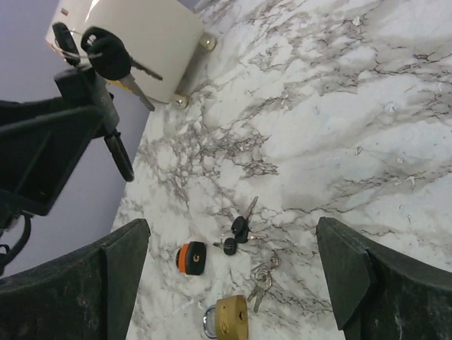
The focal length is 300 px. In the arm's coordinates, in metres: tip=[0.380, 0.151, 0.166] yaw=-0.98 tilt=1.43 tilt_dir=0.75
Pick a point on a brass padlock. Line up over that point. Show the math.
Brass padlock: pixel (230, 308)
Where the gripper would land: (379, 265)
Offset right in the image ≈ -0.169 m
Offset up in the image ≈ -0.019 m
Image right, in the arm's axes = (cos(yaw), sin(yaw)) = (cos(-0.98), sin(-0.98)) = (0.557, -0.830)
Image up, in the arm's axes = (-sin(yaw), cos(yaw)) = (0.830, 0.557)
Move = offset right * image right + offset up * image up = -0.169 * (0.557, -0.830) + (-0.019) * (0.830, 0.557) = (-0.110, 0.130) m
Goal = tip + move = (0.380, 0.151) + (-0.110, 0.130) = (0.270, 0.281) m
Distance to move = sqrt((-0.110)^2 + 0.130^2) = 0.170 m
Lined up before moving (within 0.02 m)? 0.170 >= 0.02, so no
